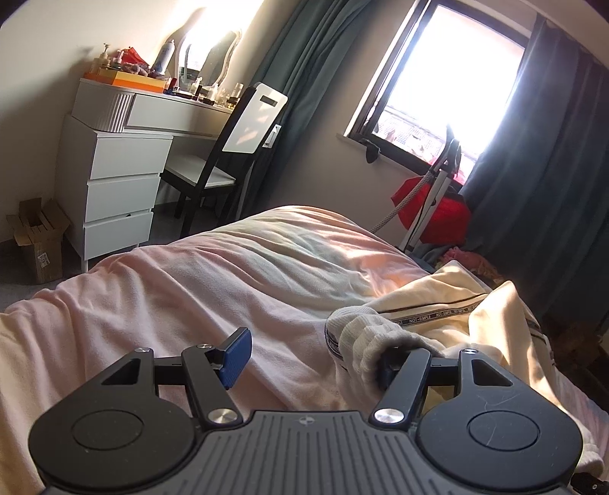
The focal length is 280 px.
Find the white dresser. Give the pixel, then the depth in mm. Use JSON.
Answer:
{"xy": [121, 190], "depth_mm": 873}

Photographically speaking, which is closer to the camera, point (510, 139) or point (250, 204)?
point (510, 139)

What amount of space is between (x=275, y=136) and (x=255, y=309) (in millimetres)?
1558

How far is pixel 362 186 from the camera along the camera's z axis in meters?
1.66

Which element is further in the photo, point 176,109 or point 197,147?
point 197,147

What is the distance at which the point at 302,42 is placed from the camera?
1412mm

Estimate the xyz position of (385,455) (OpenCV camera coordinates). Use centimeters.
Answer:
(1.6, 3.9, 4.6)

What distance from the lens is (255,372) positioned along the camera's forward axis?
22.2 cm

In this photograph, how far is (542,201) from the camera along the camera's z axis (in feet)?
3.83

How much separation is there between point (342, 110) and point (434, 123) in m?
0.59

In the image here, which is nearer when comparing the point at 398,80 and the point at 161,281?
the point at 161,281

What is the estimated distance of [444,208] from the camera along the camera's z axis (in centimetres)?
119.8

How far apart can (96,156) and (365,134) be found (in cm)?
150.7

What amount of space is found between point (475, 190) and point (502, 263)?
1.504 feet

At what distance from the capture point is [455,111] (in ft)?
4.61

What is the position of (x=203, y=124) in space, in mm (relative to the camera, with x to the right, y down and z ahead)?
(-441, -597, 1047)

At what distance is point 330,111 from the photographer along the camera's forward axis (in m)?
1.61

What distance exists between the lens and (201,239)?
0.40 metres
